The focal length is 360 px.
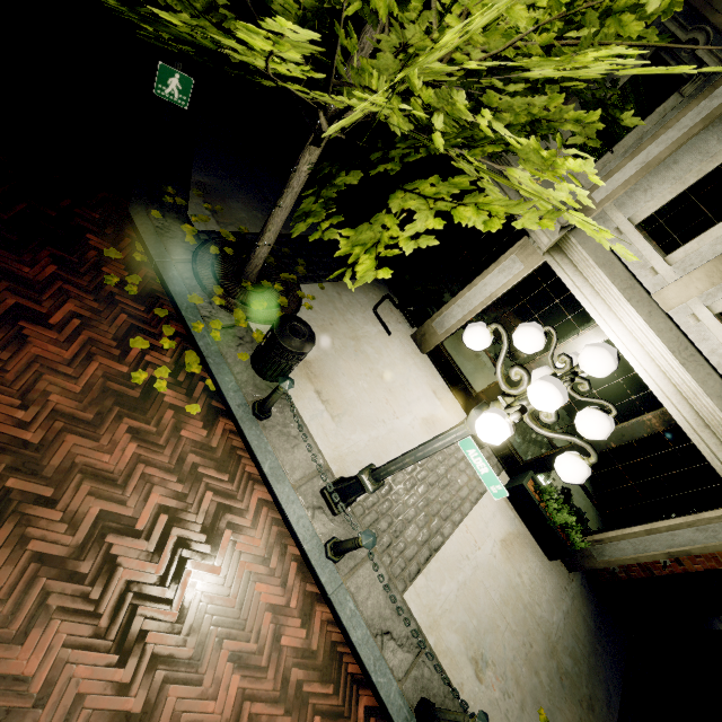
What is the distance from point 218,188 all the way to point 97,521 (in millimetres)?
5893

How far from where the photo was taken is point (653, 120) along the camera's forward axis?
200 inches

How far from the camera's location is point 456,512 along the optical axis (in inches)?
236

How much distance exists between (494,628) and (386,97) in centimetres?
655

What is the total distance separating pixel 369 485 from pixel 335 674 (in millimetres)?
2000

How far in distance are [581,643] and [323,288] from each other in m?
7.65

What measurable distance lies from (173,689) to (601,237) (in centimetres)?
513

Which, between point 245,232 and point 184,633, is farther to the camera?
point 245,232

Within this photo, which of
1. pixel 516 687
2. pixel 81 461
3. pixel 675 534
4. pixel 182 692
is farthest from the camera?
pixel 675 534

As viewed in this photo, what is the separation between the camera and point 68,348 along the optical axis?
13.4 ft

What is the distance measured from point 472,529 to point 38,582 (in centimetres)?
551

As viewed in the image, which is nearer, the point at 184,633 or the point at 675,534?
the point at 184,633

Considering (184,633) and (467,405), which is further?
(467,405)

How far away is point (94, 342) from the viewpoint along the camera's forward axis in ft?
14.1

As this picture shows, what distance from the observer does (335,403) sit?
18.8 ft

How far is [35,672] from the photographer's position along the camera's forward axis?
2.79 m

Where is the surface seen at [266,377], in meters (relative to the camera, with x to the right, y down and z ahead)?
(-1.33, 0.23, 5.09)

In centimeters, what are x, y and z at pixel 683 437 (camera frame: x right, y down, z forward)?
(483, 114, 541)

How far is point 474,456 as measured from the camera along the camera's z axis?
11.1ft

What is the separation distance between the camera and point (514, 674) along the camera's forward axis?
198 inches

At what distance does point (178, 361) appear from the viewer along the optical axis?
476 centimetres

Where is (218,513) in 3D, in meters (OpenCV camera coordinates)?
(-1.62, 1.73, 4.09)

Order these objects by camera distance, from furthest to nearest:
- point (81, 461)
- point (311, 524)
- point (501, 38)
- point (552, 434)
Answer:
point (311, 524) > point (81, 461) > point (552, 434) > point (501, 38)
